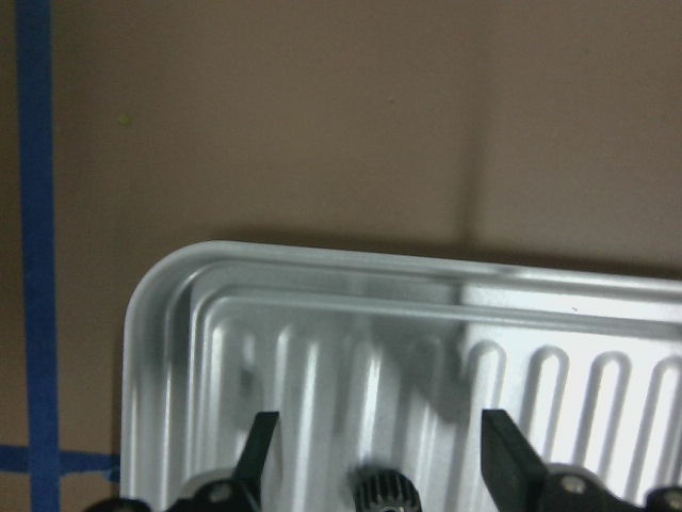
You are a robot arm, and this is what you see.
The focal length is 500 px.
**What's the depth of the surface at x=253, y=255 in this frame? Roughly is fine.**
6 inches

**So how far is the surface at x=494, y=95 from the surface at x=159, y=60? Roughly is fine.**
4 inches

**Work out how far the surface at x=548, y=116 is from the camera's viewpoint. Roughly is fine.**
6 inches

